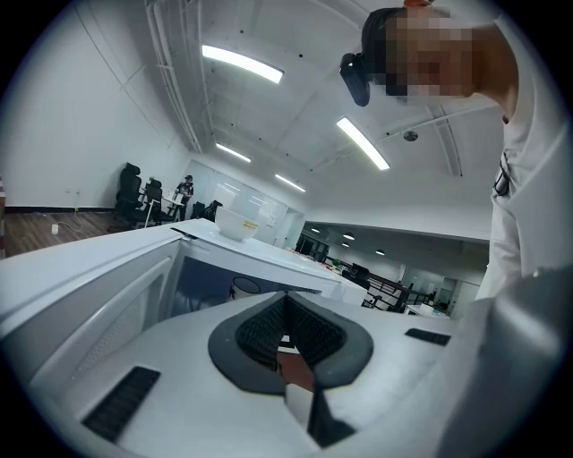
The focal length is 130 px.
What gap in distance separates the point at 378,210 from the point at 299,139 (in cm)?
288.7

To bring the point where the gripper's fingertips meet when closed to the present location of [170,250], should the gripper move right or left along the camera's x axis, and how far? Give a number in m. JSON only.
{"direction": "left", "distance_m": 0.139}

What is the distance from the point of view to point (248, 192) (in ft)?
16.960

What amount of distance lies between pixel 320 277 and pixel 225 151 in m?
6.015

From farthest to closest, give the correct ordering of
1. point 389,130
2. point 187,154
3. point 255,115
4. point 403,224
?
point 187,154 → point 255,115 → point 403,224 → point 389,130

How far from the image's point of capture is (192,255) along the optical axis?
6.48 inches

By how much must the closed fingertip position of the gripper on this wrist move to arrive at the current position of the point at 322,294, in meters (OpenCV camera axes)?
(0.075, 0.101, 0.169)

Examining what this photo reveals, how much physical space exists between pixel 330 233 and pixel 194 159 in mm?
6487

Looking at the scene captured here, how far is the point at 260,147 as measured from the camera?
4237 millimetres

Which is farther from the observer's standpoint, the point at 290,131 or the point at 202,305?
the point at 290,131

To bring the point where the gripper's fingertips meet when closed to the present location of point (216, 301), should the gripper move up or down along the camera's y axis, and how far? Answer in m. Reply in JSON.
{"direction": "down", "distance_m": 0.168}

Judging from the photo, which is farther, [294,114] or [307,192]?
[307,192]

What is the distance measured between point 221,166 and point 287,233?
383.4 cm

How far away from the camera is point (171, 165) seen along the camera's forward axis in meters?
3.322

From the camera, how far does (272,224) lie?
216.90 inches

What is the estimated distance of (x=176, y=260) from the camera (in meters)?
0.159

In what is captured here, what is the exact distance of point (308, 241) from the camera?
4176 millimetres

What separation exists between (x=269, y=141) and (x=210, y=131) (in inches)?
87.53

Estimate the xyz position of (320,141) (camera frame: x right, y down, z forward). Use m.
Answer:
(0.923, -2.279, 3.235)

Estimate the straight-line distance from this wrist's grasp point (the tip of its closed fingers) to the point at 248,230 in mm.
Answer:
171

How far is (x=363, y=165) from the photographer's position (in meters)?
3.276

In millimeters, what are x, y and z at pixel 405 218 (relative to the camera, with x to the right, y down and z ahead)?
(2543, -162, 2332)

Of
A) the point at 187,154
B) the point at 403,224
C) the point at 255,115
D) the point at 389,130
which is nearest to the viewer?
the point at 389,130

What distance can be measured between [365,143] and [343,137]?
4.586ft

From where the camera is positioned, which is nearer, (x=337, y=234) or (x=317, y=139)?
(x=317, y=139)

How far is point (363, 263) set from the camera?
668.5 cm

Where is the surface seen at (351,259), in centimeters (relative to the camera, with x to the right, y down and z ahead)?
(350.2, 179.5, 669.1)
